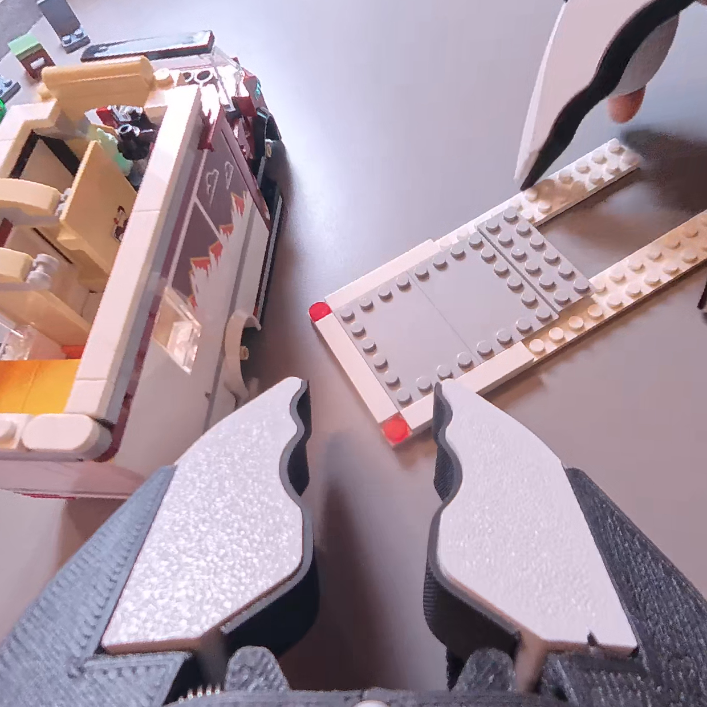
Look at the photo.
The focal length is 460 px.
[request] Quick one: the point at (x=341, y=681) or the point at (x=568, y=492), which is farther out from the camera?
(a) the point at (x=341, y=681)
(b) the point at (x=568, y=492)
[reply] (a) the point at (x=341, y=681)
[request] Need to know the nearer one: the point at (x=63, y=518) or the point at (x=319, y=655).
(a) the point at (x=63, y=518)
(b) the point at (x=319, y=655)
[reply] (b) the point at (x=319, y=655)
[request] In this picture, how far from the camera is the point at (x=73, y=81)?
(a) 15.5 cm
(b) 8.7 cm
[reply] (a) 15.5 cm
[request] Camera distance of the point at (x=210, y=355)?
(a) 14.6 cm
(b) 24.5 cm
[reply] (a) 14.6 cm
